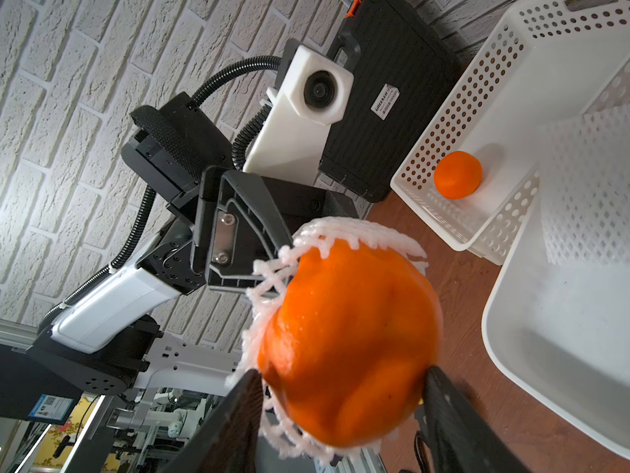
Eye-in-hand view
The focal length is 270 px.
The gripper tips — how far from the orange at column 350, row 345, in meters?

0.021 meters.

